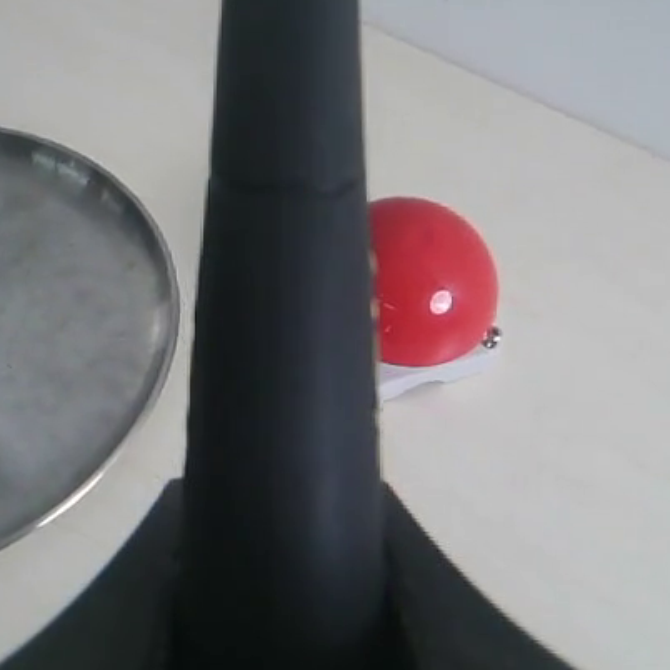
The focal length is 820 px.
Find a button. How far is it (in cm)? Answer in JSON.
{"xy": [430, 282], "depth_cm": 36.7}
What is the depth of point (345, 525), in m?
0.079
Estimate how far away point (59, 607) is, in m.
0.345
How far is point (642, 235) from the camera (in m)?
0.479
